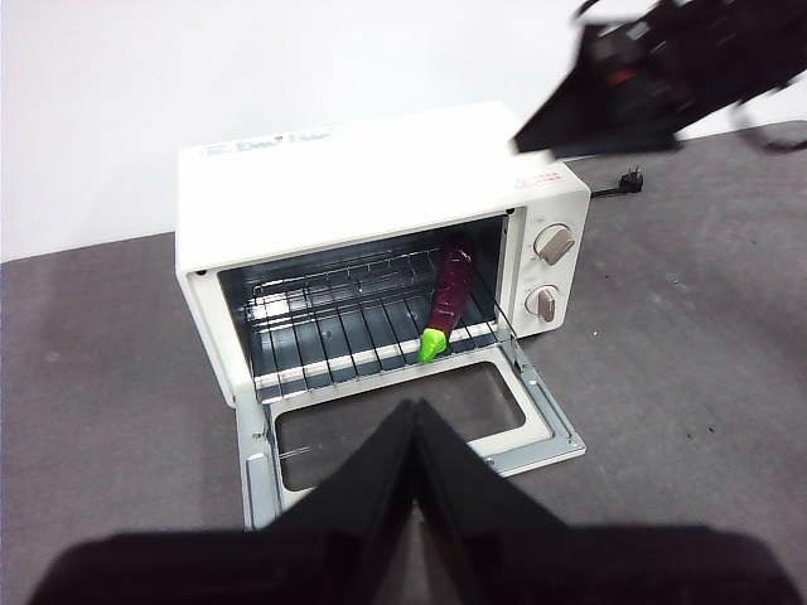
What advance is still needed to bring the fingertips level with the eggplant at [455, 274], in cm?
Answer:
~42.2 centimetres.
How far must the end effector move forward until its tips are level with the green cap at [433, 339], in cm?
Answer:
~37.2 centimetres.
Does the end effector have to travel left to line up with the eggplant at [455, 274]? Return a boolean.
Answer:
False
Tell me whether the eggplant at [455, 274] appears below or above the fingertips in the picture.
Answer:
Above.
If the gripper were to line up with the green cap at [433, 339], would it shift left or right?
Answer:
Right.
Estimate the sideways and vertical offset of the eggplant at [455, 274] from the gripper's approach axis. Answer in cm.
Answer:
Right: 4.0 centimetres, down: 9.6 centimetres.
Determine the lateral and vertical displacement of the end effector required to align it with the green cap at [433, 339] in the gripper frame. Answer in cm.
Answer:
Right: 1.7 centimetres, down: 14.3 centimetres.
